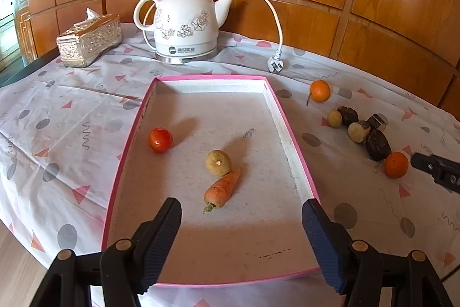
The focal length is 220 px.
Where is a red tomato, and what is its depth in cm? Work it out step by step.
Position in the image: (160, 140)
Edges: (160, 127), (160, 153)
Span in pixels = 153 - 127 = 26 px
True span ≈ 2.9 cm
Depth = focal length × true span / span in pixels = 220 × 2.9 / 26 = 24.5 cm
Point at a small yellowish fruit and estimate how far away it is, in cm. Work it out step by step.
Position in the image: (218, 162)
Edges: (211, 150), (224, 175)
Span in pixels = √((224 - 211)² + (175 - 150)²) = 28 px
True span ≈ 2.8 cm
Depth = focal length × true span / span in pixels = 220 × 2.8 / 28 = 22.0 cm
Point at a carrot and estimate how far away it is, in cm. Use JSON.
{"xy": [223, 188], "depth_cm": 19.8}
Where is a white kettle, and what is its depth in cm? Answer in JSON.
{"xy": [186, 20], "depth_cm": 37.6}
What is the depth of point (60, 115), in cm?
28.6
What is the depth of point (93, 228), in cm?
16.7
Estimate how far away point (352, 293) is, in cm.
4.9
